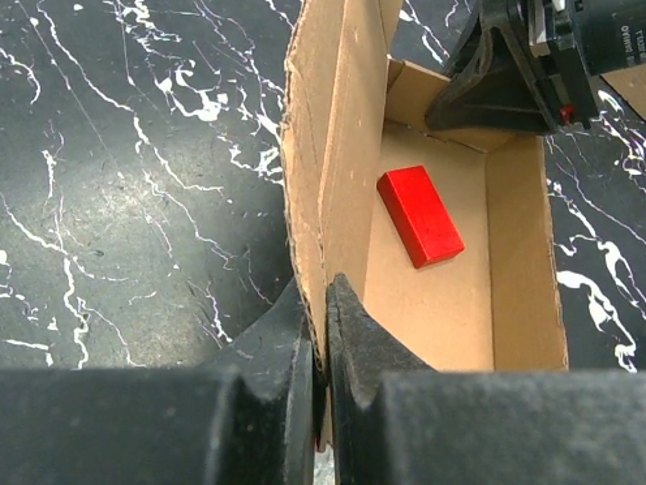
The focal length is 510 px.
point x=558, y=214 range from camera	35.3 centimetres
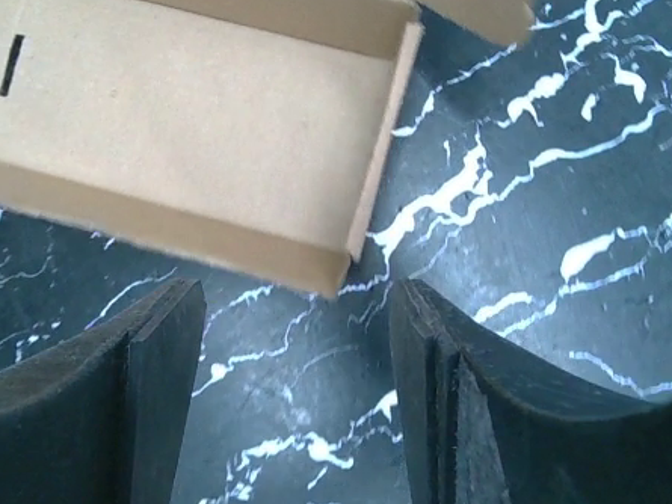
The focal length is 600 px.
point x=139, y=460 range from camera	10.6 centimetres
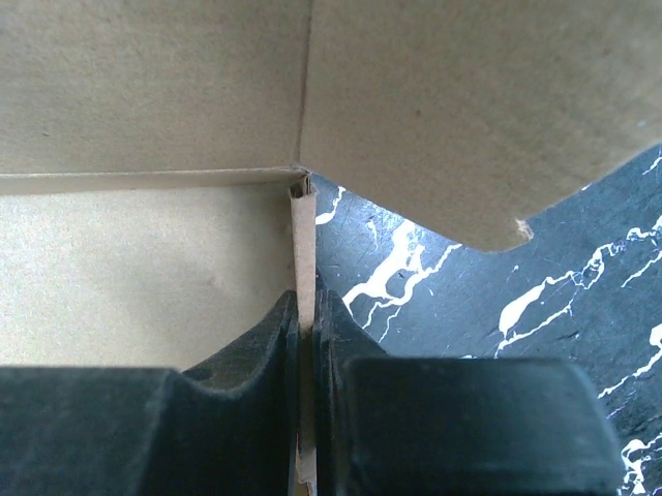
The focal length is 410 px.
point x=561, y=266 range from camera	17.2 centimetres
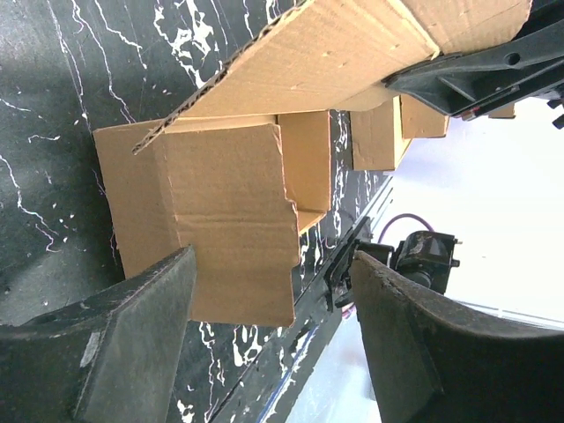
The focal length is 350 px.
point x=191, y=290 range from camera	14.2 centimetres
